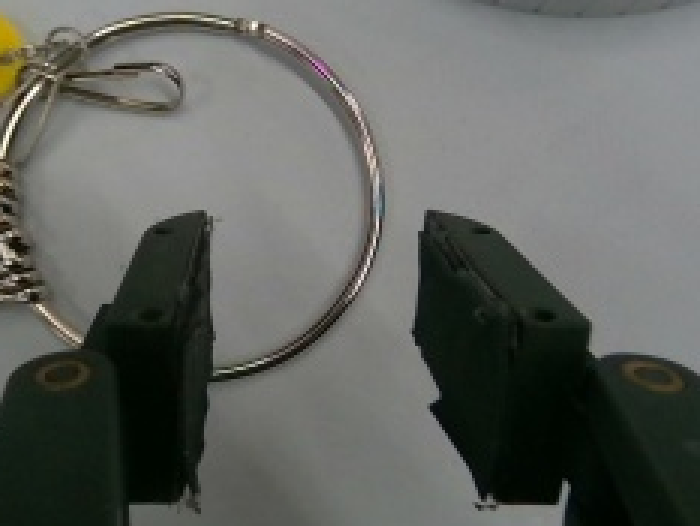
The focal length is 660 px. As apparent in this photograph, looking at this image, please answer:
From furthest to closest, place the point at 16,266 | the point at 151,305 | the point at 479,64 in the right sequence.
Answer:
the point at 479,64, the point at 16,266, the point at 151,305

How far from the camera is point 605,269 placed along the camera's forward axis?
0.16 meters

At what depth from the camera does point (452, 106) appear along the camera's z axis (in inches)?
6.22

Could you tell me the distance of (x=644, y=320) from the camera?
16.3cm

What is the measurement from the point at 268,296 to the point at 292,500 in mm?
47

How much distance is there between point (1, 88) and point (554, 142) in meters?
0.13

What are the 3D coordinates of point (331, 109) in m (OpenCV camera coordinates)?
(-0.005, -0.036, 0.154)

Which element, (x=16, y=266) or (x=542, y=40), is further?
(x=542, y=40)

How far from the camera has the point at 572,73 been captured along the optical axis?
0.16m

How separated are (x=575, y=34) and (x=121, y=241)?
0.391ft

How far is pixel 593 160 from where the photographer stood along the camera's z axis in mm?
162

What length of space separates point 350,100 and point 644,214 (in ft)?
0.24

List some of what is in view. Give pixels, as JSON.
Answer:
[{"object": "silver key ring", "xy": [331, 154]}]

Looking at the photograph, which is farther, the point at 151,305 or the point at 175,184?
the point at 175,184

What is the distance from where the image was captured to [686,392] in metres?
0.07

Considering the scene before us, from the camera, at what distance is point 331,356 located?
0.15 meters

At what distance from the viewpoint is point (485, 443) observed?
0.268ft

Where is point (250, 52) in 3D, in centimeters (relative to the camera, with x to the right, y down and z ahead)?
(-2.4, -5.0, 15.2)
